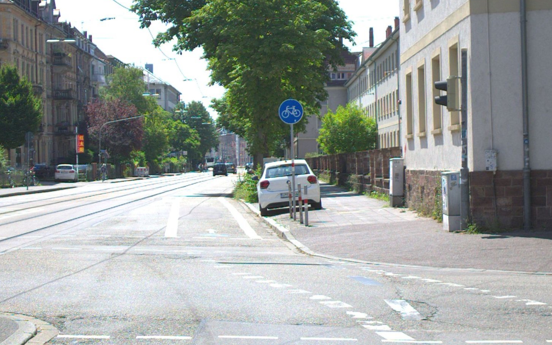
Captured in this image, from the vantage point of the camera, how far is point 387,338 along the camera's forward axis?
37.7 feet

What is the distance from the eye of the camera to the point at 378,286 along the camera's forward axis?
1566cm

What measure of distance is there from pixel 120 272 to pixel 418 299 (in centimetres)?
526

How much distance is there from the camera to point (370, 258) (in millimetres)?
20948

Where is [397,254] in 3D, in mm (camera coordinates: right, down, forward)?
(1989, 1332, 21394)

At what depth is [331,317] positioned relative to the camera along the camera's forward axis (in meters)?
12.8

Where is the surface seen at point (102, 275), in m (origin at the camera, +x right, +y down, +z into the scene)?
(-2.31, 1.36, 17.28)

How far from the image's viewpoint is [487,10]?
76.1ft

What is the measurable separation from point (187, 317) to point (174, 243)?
38.4ft

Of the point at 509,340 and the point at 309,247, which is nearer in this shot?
the point at 509,340

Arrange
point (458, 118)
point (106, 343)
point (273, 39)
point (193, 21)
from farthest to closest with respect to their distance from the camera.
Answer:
point (193, 21) → point (273, 39) → point (458, 118) → point (106, 343)

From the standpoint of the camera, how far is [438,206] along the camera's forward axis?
29.2m

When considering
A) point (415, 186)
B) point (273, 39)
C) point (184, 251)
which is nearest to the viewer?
point (184, 251)

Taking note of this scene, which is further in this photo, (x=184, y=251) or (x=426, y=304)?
(x=184, y=251)

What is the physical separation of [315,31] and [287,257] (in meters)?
30.8

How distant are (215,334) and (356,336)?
48.8 inches

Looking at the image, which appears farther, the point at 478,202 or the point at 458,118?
the point at 458,118

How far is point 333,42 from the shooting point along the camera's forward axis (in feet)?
193

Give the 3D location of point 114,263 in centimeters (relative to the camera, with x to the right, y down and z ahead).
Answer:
(-240, 134, 1934)

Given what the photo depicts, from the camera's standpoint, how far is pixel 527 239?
21755 mm

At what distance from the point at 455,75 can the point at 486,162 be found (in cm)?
408

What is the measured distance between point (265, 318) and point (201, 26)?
53511 mm

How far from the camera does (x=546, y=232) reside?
22.6 m
